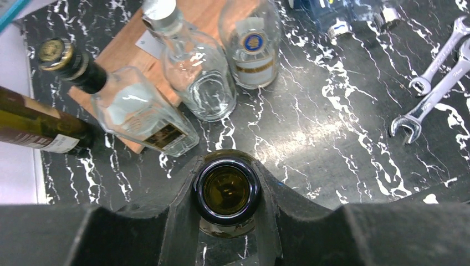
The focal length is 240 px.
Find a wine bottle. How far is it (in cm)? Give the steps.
Pixel: (36, 127)
Opposite edges: (33, 147), (49, 106)
Span in pixels = sqrt((49 - 33)^2 + (147 - 106)^2) = 44 px
Actual span ≈ 7.1 cm
Distance = focal length * actual span / span in pixels = 240 * 7.1 / 44 = 38.7 cm
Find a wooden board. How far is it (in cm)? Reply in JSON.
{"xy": [121, 55], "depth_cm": 50.4}
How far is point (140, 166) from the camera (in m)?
0.448
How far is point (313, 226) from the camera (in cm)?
4.5
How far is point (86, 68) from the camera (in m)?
0.199
